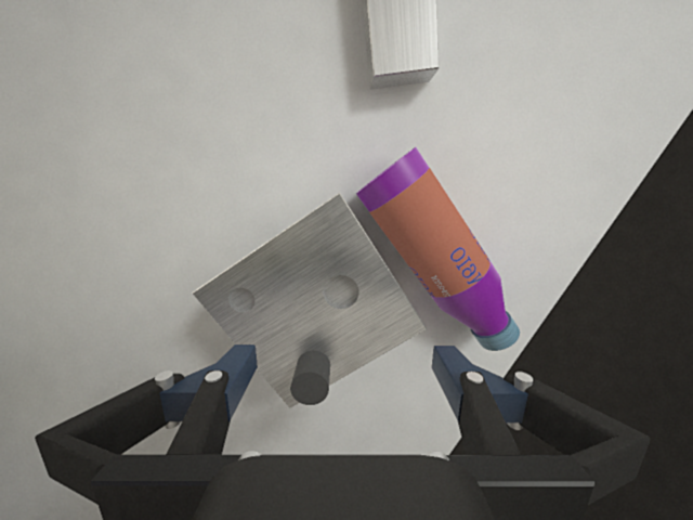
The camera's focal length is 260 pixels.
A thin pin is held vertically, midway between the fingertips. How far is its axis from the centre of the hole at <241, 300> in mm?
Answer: Around 55 millimeters.
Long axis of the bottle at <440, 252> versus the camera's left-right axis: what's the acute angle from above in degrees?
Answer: Around 53 degrees.
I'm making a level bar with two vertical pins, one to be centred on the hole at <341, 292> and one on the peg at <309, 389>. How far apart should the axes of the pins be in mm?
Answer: Around 47 millimeters.
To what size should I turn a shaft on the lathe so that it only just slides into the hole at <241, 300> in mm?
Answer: Around 14 millimeters.
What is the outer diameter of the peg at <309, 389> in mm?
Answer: Around 19 millimeters.
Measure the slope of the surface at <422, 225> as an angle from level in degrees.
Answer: Around 10 degrees.
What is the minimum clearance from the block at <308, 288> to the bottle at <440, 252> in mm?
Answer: Around 9 millimeters.
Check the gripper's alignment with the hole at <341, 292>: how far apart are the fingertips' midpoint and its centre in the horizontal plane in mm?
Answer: Around 12 millimeters.
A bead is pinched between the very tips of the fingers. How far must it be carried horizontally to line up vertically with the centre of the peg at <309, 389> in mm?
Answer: Around 37 millimeters.
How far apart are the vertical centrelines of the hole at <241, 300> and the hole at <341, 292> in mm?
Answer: Around 53 millimeters.
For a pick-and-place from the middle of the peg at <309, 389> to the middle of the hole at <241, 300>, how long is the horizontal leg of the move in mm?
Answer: Around 55 millimeters.
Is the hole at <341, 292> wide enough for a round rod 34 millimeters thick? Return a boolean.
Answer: False
